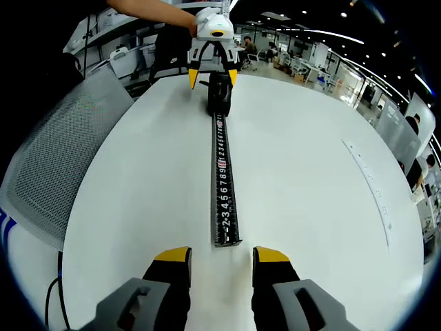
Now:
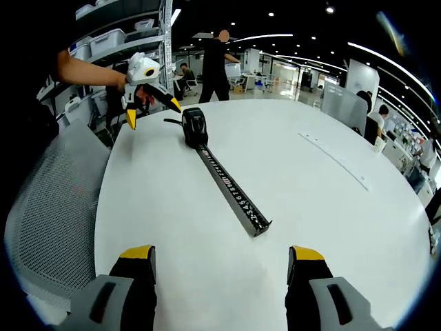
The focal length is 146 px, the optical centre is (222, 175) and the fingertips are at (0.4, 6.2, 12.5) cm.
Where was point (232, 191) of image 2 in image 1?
[221, 179]
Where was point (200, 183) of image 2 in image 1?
[195, 156]
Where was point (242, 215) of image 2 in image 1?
[214, 214]
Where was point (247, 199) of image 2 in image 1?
[232, 196]
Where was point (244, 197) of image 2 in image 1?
[230, 192]
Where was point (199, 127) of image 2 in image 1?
[220, 94]
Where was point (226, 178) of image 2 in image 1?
[223, 161]
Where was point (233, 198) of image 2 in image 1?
[216, 188]
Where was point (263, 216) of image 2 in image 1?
[238, 227]
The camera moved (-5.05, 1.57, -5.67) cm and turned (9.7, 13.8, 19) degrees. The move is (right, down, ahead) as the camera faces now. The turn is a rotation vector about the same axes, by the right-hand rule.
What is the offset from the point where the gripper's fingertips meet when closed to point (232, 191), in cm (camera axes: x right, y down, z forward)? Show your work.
Same point in image 1: (221, 179)
Lens distortion: small
With the camera's turn undone = (221, 179) rotated by (-9.7, -13.8, -19) degrees = (191, 210)
Parallax in x = 191 - 232 = -41 px
Pixels from centre = 191 - 222 = -31 px
Depth = (focal length * move right - pixels from centre * move ahead) / parallax = (146 * (-5.05) - (-31) * (-5.67)) / (-41) = (-737.3 - 175.77) / (-41) = -913.07 / (-41) = 22.3 cm
Right of the camera = (x - centre x) * depth / focal length = (232 - 222) * 22.3 / 146 = 1.5 cm
Down from the camera = (y - centre y) * depth / focal length = (191 - 175) * 22.3 / 146 = 2.4 cm
From the fingertips = (right, down, depth) - fingertips = (1.5, 2.4, 22.3) - (0.4, 6.2, 12.5) = (1.1, -3.8, 9.8) cm
Is that point where the fingertips would close? no
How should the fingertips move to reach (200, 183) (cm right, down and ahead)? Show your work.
Same point in image 1: (195, 156)
Lens distortion: small
With the camera's turn undone = (195, 156) rotated by (-9.7, -13.8, -19) degrees = (156, 197)
Parallax in x = 156 - 200 = -44 px
Pixels from centre = 156 - 222 = -66 px
Depth = (focal length * move right - pixels from centre * move ahead) / parallax = (146 * (-5.05) - (-66) * (-5.67)) / (-44) = (-737.3 - 374.22) / (-44) = -1111.52 / (-44) = 25.3 cm
Right of the camera = (x - centre x) * depth / focal length = (200 - 222) * 25.3 / 146 = -3.8 cm
Down from the camera = (y - centre y) * depth / focal length = (183 - 175) * 25.3 / 146 = 1.4 cm
From the fingertips = (right, down, depth) - fingertips = (-3.8, 1.4, 25.3) - (0.4, 6.2, 12.5) = (-4.2, -4.8, 12.8) cm
Is that point where the fingertips would close? no
